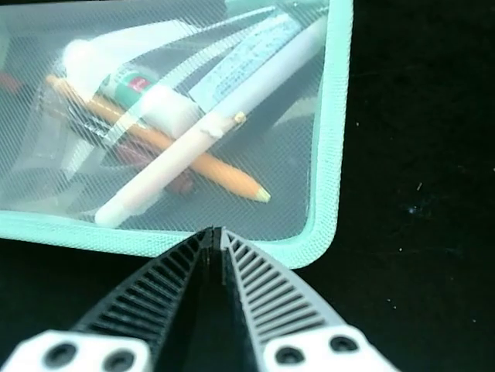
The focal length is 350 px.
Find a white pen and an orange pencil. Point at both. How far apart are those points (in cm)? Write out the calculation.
White pen: pixel (140, 191), depth ≈ 17.9 cm
Orange pencil: pixel (217, 170), depth ≈ 18.5 cm
Gap across the image ≈ 4.1 cm
Depth gap = 18.5 − 17.9 = 0.6 cm
Distance = √(gap across the image² + depth gap²) = √(4.1² + 0.6²) = 4.1 cm
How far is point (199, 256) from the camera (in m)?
0.116
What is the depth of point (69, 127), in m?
0.212
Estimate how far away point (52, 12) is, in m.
0.240
